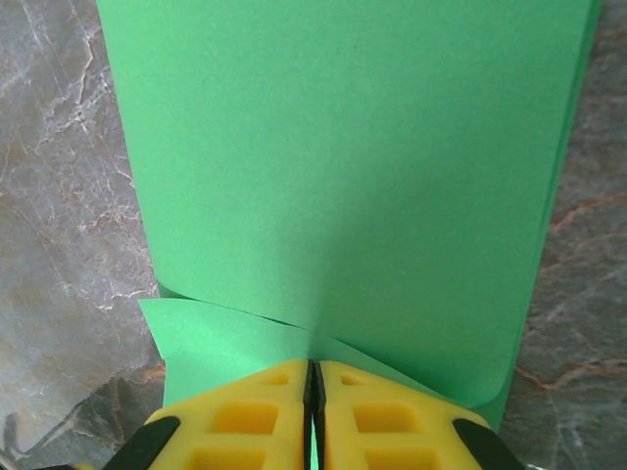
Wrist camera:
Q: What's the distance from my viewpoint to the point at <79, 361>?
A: about 17.0cm
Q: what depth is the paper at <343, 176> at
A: about 7.3cm
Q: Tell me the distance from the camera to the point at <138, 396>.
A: about 15.0cm
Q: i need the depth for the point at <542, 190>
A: about 5.6cm
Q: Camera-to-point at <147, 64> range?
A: about 8.9cm
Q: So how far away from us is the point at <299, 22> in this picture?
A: about 6.6cm
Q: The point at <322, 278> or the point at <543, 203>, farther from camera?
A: the point at <322, 278>
